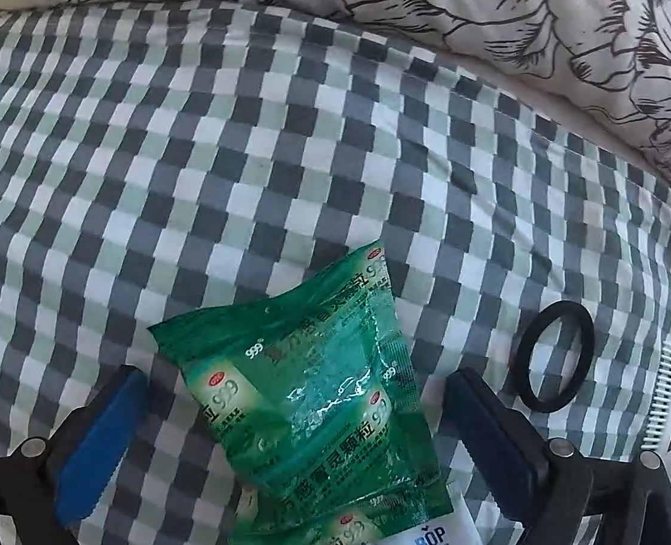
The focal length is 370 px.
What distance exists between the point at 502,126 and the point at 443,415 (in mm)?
114

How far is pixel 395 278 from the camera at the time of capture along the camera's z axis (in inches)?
4.54

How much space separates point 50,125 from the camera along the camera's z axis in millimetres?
111

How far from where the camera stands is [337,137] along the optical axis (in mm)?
120

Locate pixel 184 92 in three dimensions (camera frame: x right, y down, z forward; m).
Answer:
(-0.056, -0.068, 0.120)

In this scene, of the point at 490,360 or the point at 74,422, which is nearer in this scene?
the point at 74,422

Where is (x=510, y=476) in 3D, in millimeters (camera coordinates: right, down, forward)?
(43, 49, 72)

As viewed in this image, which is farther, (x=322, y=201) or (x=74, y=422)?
(x=322, y=201)

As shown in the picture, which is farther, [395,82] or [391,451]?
[395,82]

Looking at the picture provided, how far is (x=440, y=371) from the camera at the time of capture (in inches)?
4.51

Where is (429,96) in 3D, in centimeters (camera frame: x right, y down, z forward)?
(3.8, -6.9, 13.2)

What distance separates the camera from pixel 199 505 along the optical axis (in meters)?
0.098

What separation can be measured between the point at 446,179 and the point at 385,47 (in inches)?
2.48

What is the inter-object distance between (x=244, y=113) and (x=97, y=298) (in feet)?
0.270

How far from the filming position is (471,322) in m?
0.118

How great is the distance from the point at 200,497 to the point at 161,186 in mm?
105

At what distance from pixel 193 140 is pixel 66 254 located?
2.41 inches

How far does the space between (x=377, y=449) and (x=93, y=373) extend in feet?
0.308

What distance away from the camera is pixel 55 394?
0.319 feet

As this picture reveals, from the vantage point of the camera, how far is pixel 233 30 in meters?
0.126

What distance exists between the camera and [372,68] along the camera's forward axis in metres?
0.130
